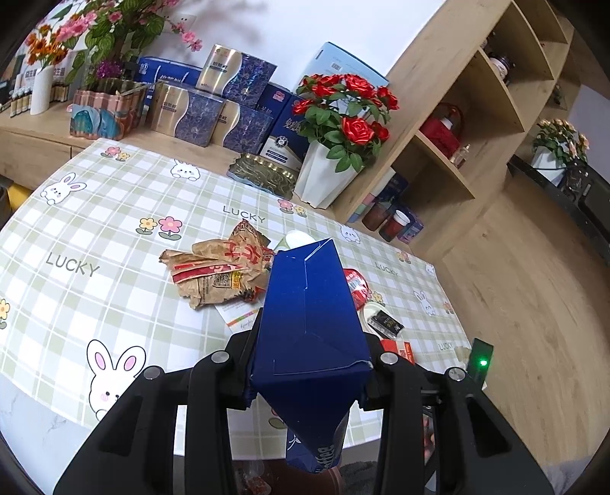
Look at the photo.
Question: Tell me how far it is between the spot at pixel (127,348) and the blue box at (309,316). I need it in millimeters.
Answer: 237 millimeters

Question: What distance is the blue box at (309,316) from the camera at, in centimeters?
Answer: 8.6 centimeters

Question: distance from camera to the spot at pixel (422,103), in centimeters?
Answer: 49.6 centimeters

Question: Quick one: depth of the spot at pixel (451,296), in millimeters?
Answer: 814 millimeters

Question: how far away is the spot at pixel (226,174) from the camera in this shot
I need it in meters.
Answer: 0.598 meters

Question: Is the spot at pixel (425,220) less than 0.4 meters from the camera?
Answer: no

